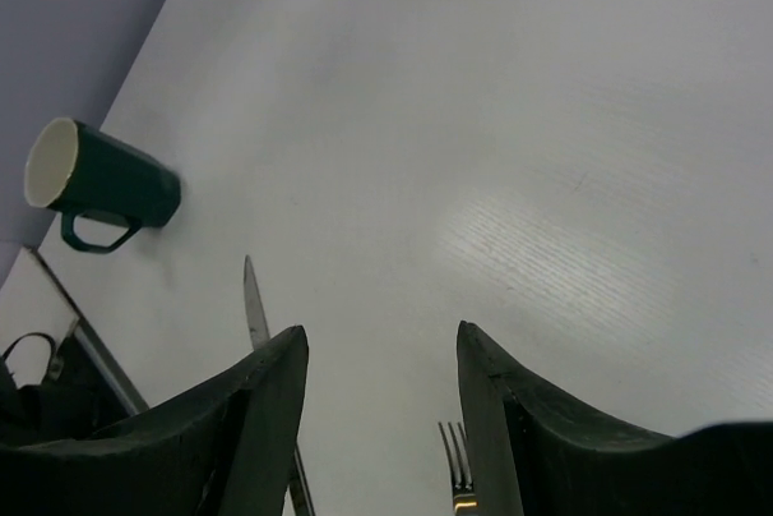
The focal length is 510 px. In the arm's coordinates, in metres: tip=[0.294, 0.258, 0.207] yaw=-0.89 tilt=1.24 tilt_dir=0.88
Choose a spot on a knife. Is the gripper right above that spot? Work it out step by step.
Knife: pixel (257, 318)
Spot straight below the gripper: (541, 383)
Gap right in the picture ≈ -0.229 m
Gap up in the picture ≈ 0.066 m
Picture right, in the arm's axes = (cos(yaw), sin(yaw)) = (cos(-0.89), sin(-0.89)) = (0.629, -0.777)
Picture up, in the arm's axes = (-sin(yaw), cos(yaw)) = (0.777, 0.629)
Move = gap right × picture right + gap up × picture up = -0.229 × (0.629, -0.777) + 0.066 × (0.777, 0.629) = (-0.093, 0.219) m
Target = tip + move = (0.294, 0.258) + (-0.093, 0.219) = (0.201, 0.477) m
Distance to move = √((-0.093)² + 0.219²) = 0.238 m
Lined up (within 0.02 m)? 0.238 ≥ 0.02, so no
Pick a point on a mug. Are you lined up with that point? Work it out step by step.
Mug: pixel (86, 174)
Spot straight below the gripper: (541, 383)
Gap right in the picture ≈ -0.333 m
Gap up in the picture ≈ 0.181 m
Picture right, in the arm's axes = (cos(yaw), sin(yaw)) = (cos(-0.89), sin(-0.89)) = (0.629, -0.777)
Picture up, in the arm's axes = (-sin(yaw), cos(yaw)) = (0.777, 0.629)
Move = gap right × picture right + gap up × picture up = -0.333 × (0.629, -0.777) + 0.181 × (0.777, 0.629) = (-0.069, 0.373) m
Target = tip + move = (0.294, 0.258) + (-0.069, 0.373) = (0.225, 0.631) m
Distance to move = √((-0.069)² + 0.373²) = 0.379 m
Lined up (within 0.02 m)? 0.379 ≥ 0.02, so no
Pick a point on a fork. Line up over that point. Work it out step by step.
Fork: pixel (466, 515)
Spot straight below the gripper: (541, 383)
Gap right in the picture ≈ -0.053 m
Gap up in the picture ≈ -0.074 m
Picture right, in the arm's axes = (cos(yaw), sin(yaw)) = (cos(-0.89), sin(-0.89)) = (0.629, -0.777)
Picture up, in the arm's axes = (-sin(yaw), cos(yaw)) = (0.777, 0.629)
Move = gap right × picture right + gap up × picture up = -0.053 × (0.629, -0.777) + (-0.074) × (0.777, 0.629) = (-0.091, -0.005) m
Target = tip + move = (0.294, 0.258) + (-0.091, -0.005) = (0.203, 0.253) m
Distance to move = √((-0.091)² + (-0.005)²) = 0.091 m
Already lined up (within 0.02 m)? 0.091 ≥ 0.02, so no
